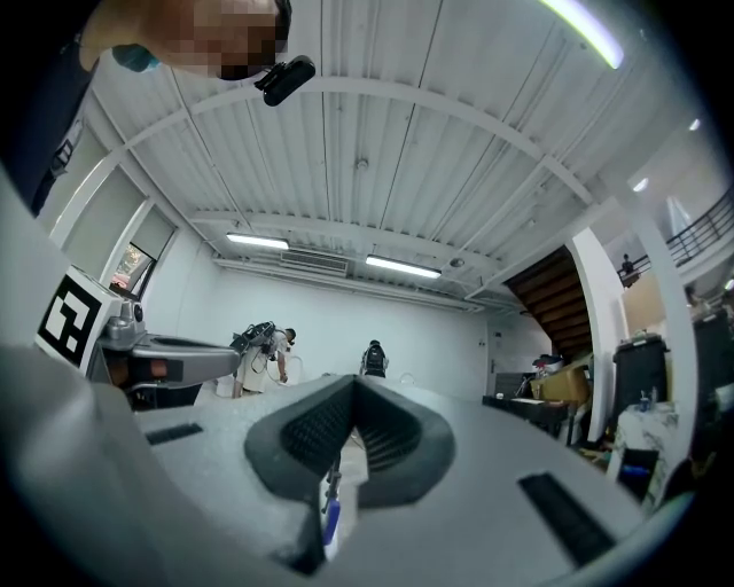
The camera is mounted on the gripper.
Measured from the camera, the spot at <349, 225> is 2.28 m away.
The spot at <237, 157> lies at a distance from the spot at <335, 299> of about 2.85 m.
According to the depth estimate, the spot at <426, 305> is 3.68 m from the camera.
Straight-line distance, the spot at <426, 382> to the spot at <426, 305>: 1.62 m.
